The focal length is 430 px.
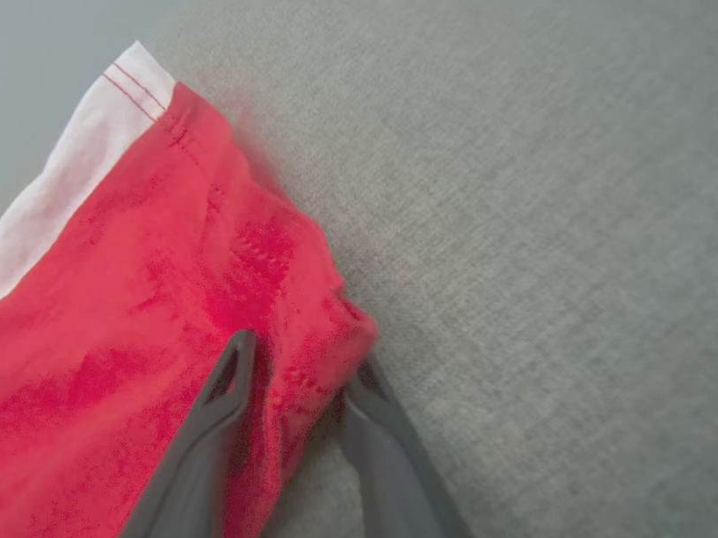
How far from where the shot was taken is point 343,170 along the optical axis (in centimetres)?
11.4

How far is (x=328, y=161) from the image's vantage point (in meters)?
0.119

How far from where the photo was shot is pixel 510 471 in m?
0.071

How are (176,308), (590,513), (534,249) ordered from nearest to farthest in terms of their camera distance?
(590,513) < (534,249) < (176,308)

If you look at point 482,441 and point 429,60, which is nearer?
point 482,441

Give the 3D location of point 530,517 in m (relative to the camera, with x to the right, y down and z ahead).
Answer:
(0.026, 0.038, 0.067)

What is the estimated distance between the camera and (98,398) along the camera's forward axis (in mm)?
104

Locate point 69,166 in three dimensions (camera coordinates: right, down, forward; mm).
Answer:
(-95, -35, 133)

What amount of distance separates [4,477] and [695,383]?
0.157m

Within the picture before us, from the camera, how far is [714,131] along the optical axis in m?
0.082

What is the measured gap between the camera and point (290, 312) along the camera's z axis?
92mm

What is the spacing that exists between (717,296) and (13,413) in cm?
16.4

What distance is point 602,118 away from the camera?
0.092m

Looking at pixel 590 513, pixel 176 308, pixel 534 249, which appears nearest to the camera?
pixel 590 513

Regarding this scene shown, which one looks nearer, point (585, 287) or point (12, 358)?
point (585, 287)

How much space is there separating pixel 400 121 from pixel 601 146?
45 millimetres

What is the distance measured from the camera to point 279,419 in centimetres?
8.0

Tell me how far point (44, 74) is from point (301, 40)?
1.738ft

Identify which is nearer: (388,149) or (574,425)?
(574,425)

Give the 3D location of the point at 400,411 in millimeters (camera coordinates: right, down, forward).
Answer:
(7, 25, 77)

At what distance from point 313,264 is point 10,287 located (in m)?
0.119

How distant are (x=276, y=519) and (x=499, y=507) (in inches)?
1.66

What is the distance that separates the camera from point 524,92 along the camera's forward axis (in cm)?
10.2
